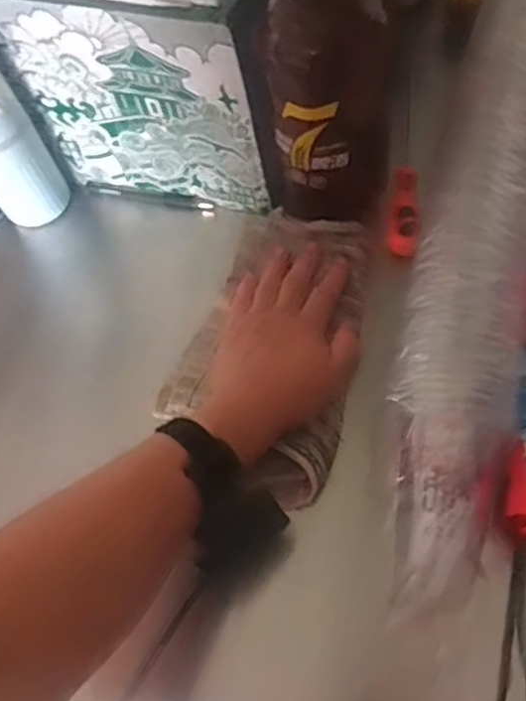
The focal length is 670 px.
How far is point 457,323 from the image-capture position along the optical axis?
0.461 metres

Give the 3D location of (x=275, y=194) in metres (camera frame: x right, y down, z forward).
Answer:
(0.014, -0.142, 0.612)

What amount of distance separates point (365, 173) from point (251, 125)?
0.107 metres

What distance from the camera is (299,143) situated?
525mm

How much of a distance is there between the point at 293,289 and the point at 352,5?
0.218 meters

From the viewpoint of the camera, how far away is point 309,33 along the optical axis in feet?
1.539

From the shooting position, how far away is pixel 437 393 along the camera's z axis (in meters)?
0.447

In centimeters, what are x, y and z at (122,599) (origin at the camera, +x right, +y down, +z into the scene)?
(-7.4, 13.4, 36.7)

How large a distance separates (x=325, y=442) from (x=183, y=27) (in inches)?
12.56

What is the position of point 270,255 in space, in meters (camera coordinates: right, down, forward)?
(0.009, -0.084, 0.600)

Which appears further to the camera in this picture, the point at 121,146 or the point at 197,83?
the point at 121,146

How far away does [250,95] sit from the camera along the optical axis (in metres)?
0.524

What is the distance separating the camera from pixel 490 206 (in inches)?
19.86

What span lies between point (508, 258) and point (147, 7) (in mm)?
319

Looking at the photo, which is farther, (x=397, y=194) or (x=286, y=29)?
(x=397, y=194)

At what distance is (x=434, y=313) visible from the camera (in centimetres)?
47.2

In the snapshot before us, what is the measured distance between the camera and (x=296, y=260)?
1.952 ft

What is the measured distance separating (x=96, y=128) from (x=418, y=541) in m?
0.455

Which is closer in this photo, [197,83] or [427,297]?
[427,297]

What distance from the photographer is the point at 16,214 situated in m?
0.669

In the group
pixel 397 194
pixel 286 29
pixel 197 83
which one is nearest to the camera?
pixel 286 29

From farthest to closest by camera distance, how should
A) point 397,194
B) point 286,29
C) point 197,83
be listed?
point 397,194 > point 197,83 > point 286,29

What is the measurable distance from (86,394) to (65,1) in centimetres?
64.0
